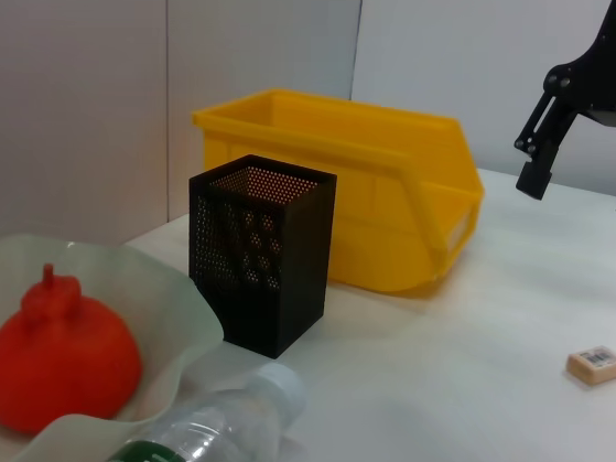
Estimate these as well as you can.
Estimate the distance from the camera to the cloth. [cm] I can't tell, because I don't see any cloth.
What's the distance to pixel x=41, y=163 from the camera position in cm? 48.0 centimetres.
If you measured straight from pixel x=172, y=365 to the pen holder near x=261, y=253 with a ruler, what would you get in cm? 10.4 centimetres.
